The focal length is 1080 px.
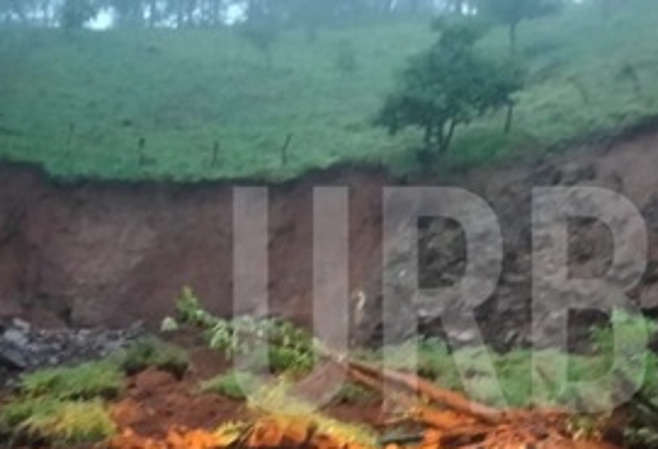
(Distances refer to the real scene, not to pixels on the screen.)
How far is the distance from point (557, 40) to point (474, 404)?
22.9 metres

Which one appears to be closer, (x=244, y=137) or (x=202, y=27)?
(x=244, y=137)

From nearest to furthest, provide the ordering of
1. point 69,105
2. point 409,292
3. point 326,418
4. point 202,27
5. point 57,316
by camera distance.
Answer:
point 326,418
point 409,292
point 57,316
point 69,105
point 202,27

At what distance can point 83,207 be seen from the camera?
2607 centimetres

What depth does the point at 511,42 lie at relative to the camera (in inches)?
1196

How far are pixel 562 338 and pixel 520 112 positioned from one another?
7786 mm

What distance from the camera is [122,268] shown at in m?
25.1

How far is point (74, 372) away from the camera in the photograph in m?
12.7

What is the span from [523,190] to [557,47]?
10.3 m

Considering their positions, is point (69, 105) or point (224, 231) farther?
point (69, 105)

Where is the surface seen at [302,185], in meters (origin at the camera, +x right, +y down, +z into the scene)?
(-0.60, -0.88, 24.80)

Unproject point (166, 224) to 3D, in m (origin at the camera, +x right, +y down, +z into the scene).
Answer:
(-3.77, 0.01, 25.37)

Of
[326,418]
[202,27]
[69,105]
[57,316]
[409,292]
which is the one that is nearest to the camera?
[326,418]

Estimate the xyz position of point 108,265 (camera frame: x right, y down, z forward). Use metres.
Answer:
(-5.07, 0.96, 25.14)

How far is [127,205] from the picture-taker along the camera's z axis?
25948 millimetres

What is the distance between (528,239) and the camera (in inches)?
794

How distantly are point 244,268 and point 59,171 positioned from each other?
5.68 m

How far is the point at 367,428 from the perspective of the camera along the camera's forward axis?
1001cm

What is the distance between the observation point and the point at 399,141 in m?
24.5

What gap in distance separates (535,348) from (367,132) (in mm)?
9986

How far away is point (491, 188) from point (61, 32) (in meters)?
22.5

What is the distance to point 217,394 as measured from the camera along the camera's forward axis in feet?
39.5

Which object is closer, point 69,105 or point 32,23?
point 69,105
